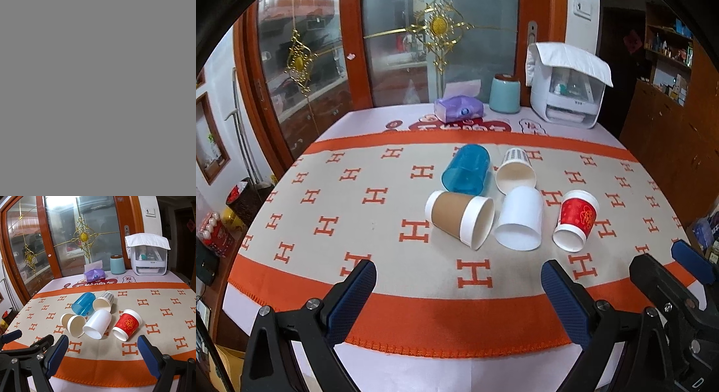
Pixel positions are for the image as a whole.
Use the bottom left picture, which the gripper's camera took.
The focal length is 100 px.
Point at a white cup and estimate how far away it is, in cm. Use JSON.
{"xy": [98, 324], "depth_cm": 28.9}
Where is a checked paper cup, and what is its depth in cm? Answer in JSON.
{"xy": [104, 302], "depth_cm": 36.4}
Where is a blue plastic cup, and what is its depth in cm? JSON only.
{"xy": [83, 304], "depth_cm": 37.8}
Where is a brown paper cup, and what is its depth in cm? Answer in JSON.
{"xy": [74, 324], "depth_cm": 30.0}
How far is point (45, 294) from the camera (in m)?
0.657
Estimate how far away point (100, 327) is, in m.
0.286
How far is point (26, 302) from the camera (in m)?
1.149
